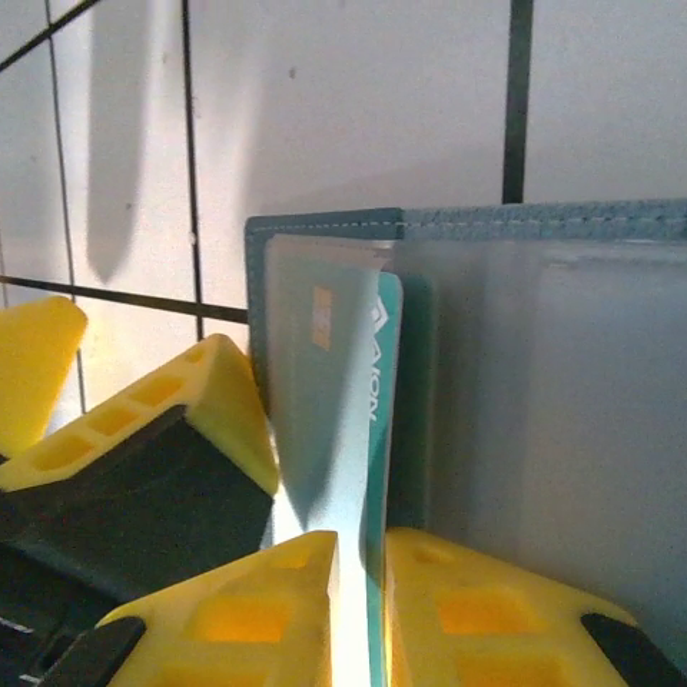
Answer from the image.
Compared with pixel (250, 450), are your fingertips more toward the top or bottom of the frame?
bottom
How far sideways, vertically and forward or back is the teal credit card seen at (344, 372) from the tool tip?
0.003 metres left, 0.019 metres up and 0.029 metres forward
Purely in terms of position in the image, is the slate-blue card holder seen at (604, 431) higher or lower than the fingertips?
higher
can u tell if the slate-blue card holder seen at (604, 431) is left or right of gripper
right
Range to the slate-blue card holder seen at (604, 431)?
~0.083 metres
